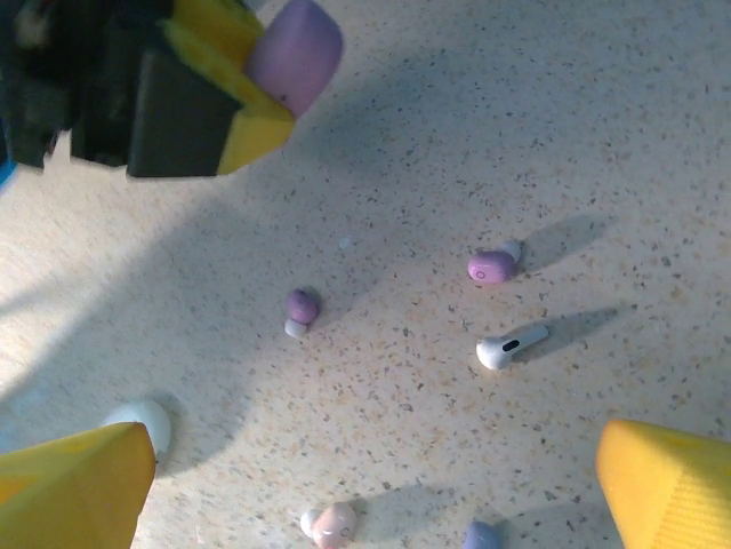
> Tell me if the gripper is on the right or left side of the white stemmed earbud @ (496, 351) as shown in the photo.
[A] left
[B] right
A
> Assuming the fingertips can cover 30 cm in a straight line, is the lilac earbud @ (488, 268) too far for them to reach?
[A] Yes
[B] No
B
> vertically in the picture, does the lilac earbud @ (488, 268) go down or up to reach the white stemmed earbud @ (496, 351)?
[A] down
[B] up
A
